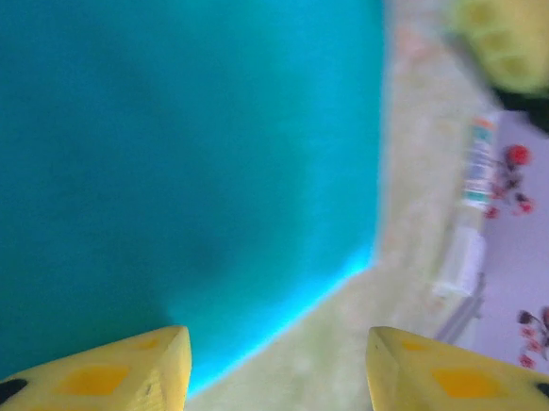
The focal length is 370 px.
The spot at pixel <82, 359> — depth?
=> 2.8 inches
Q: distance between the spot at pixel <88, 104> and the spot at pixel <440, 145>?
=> 12.6 inches
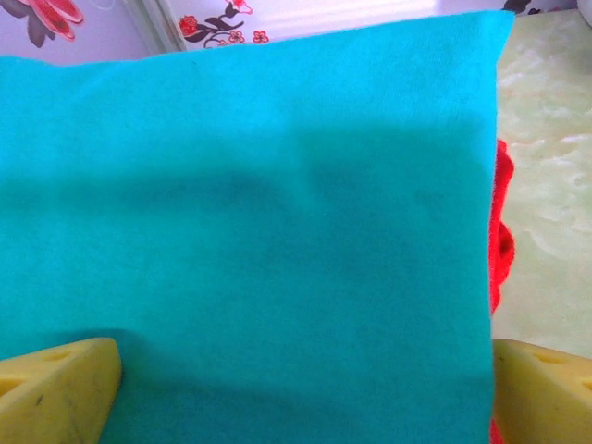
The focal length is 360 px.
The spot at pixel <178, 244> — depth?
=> 3.8 inches
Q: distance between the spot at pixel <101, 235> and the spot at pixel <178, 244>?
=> 0.9 inches
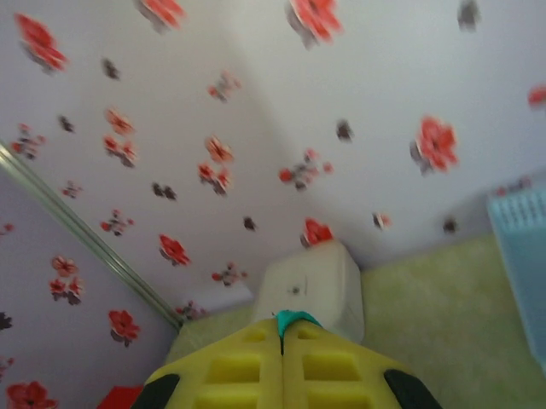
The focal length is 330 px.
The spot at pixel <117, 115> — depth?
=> 29.5 inches
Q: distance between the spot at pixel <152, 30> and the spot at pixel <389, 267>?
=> 27.8 inches
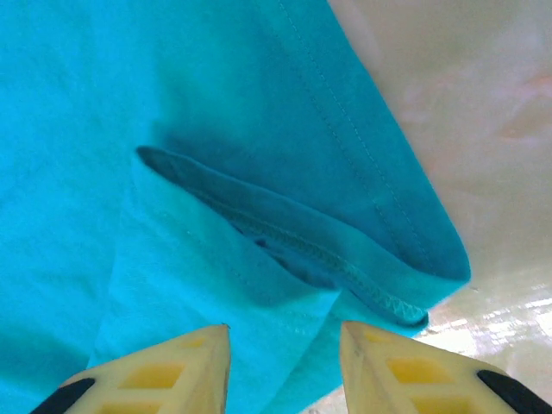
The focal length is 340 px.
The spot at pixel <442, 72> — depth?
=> 3.7 inches
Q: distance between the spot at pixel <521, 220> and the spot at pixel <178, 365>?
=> 3.9 inches
